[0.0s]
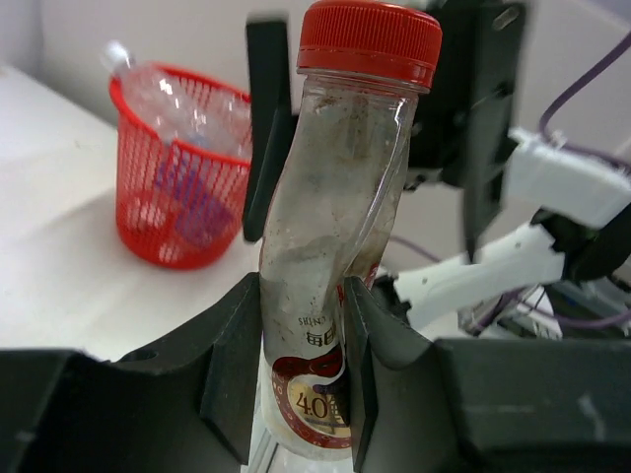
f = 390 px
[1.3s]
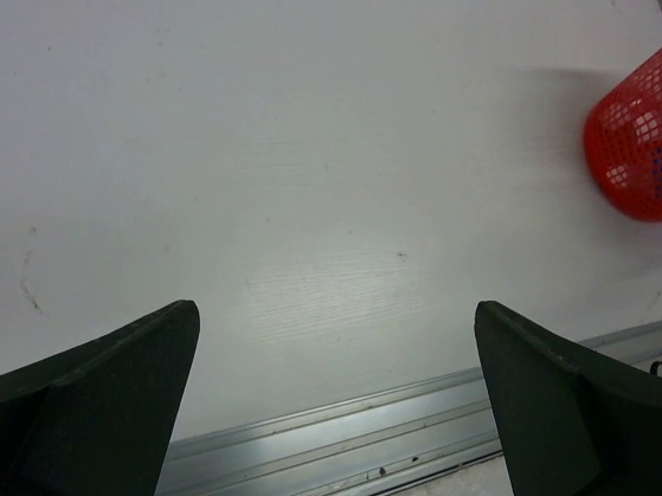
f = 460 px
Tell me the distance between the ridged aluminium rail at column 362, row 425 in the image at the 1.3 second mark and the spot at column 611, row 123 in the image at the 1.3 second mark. 43.0 centimetres
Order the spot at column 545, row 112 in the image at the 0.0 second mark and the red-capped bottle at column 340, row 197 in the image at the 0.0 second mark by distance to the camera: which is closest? the red-capped bottle at column 340, row 197 in the image at the 0.0 second mark
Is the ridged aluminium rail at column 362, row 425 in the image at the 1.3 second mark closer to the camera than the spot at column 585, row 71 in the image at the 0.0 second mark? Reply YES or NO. YES
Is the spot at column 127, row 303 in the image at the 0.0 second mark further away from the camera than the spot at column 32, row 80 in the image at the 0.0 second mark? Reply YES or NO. NO
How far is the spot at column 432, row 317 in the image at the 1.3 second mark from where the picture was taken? 42.6 centimetres
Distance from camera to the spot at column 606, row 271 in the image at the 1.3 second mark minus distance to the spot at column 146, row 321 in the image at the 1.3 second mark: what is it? 38.5 centimetres
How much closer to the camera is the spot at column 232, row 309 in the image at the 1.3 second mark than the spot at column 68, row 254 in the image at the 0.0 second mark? 13.1 centimetres
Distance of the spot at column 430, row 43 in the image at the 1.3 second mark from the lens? 51.4 centimetres
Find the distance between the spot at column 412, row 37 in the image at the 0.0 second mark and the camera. 11.2 centimetres
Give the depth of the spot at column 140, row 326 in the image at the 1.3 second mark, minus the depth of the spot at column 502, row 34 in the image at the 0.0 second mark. -6.3 centimetres
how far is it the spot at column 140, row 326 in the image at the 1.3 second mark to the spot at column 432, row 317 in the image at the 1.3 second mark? 34.2 centimetres
